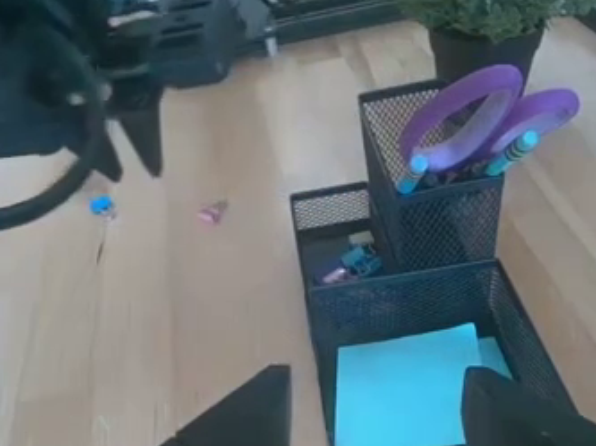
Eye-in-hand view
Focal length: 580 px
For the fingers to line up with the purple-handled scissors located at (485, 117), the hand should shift 0.051 m to the right.
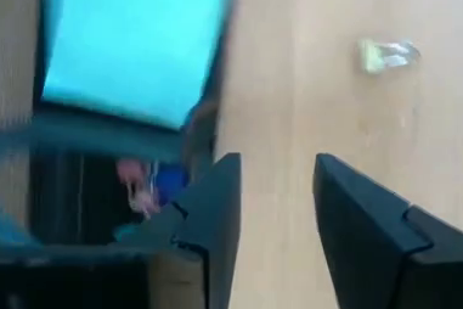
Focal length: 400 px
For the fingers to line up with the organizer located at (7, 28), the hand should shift 0.135 m to the left.
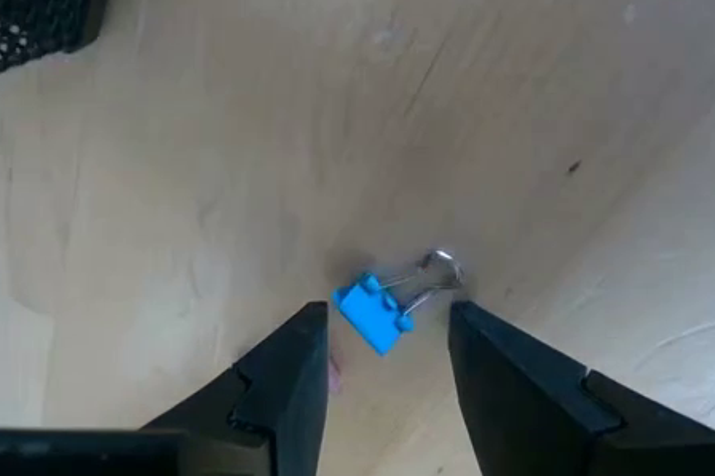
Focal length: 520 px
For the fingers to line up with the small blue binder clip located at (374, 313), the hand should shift 0.002 m to the left.
